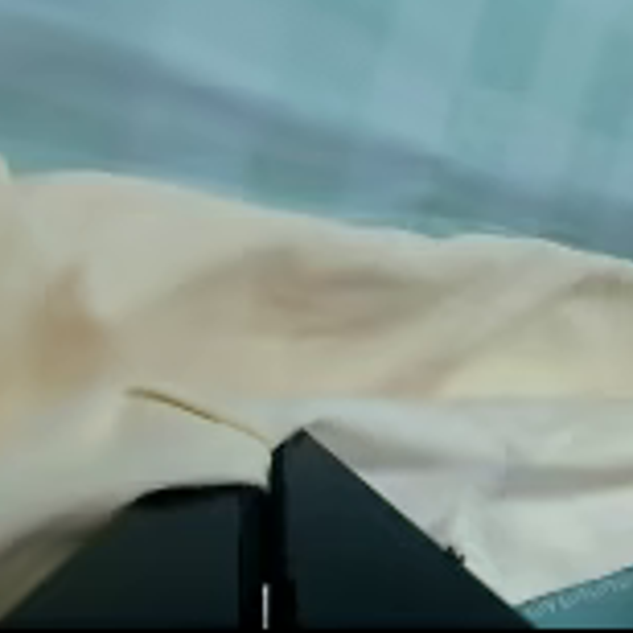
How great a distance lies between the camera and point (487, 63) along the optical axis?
32.0 cm

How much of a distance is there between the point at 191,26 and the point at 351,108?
2.48 inches

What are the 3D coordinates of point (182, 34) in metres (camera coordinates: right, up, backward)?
(-0.032, 0.067, -0.234)

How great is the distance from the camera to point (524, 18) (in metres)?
0.326

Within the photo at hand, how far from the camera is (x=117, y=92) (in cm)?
22.7

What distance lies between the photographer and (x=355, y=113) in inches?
11.18

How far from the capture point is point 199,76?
24.1 cm

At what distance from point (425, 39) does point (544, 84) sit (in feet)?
0.226

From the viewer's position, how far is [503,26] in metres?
0.319

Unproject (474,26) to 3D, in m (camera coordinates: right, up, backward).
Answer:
(0.049, 0.091, -0.310)

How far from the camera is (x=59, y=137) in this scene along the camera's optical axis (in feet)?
0.723

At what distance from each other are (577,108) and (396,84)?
102 mm

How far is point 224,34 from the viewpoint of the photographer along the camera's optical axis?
24.2 centimetres

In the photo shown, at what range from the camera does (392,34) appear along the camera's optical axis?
0.284m

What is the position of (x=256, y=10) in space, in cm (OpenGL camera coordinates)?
(-1.5, 7.7, -24.7)
